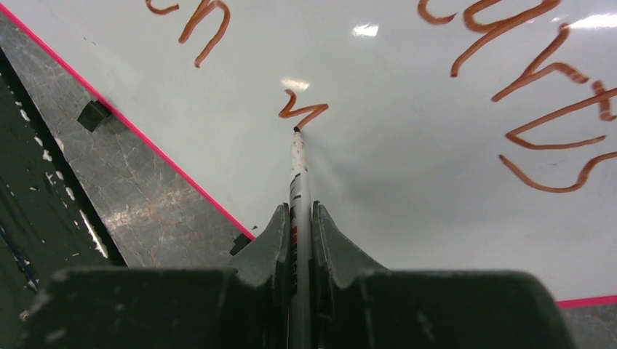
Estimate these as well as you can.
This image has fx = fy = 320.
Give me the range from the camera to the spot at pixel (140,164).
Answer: Maybe 25.9 cm.
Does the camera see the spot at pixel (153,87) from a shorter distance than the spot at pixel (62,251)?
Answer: Yep.
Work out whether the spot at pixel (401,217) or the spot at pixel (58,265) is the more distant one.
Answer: The spot at pixel (58,265) is deeper.
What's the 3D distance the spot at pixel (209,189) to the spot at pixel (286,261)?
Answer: It comes to 17.3 cm.
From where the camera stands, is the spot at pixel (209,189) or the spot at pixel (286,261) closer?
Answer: The spot at pixel (286,261), it seems.
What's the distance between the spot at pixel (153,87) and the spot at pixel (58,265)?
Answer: About 18.6 cm, straight-line.
